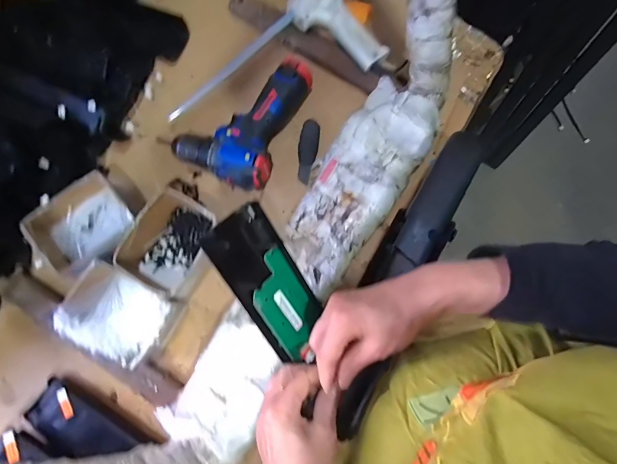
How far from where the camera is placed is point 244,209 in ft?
1.187

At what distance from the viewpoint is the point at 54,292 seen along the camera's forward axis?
52.7cm

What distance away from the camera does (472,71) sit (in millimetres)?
625

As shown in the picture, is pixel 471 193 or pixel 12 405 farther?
pixel 471 193

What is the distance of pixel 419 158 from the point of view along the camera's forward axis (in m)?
0.527

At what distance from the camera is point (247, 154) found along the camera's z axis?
51.1cm

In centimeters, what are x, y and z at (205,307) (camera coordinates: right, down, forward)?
(-14.6, 10.8, 52.7)

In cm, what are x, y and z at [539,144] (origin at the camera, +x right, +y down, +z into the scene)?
(113.2, -43.1, 181.2)

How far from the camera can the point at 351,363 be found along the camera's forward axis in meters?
0.332

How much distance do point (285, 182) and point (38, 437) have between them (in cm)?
48.2

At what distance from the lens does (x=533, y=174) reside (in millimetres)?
1938

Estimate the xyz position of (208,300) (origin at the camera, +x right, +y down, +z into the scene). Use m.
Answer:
(-0.142, 0.097, 0.527)

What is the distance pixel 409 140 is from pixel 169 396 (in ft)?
1.588

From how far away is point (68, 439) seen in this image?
49.4cm

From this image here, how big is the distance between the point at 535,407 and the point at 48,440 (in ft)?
1.890

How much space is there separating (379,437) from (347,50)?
53.0 cm

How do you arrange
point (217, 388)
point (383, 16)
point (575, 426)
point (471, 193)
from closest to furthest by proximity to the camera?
1. point (575, 426)
2. point (217, 388)
3. point (383, 16)
4. point (471, 193)

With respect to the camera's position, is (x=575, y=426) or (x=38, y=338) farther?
(x=38, y=338)

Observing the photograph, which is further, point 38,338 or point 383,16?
point 383,16

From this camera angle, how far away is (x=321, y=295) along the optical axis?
1.613 ft

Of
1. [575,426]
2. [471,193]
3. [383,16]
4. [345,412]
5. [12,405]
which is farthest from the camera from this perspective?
[471,193]

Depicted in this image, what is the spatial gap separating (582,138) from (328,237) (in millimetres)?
1746

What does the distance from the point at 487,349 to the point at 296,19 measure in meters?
0.528
